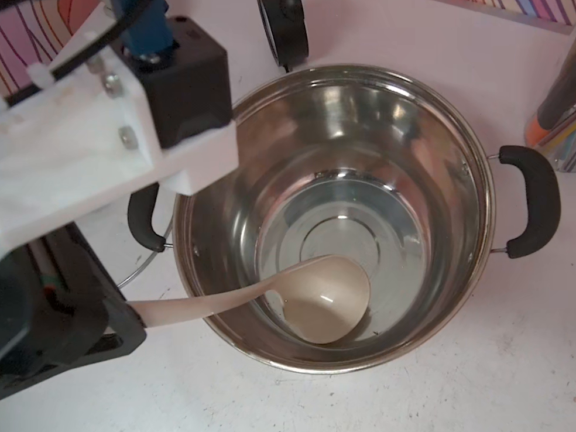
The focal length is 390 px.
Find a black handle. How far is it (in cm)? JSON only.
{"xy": [541, 186], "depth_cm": 29.2}
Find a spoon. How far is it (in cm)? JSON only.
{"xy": [323, 288], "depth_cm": 38.9}
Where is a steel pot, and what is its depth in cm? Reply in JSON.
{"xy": [362, 179], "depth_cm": 45.1}
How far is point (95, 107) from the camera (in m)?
0.125
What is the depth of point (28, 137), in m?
0.119
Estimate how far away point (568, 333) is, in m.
0.374
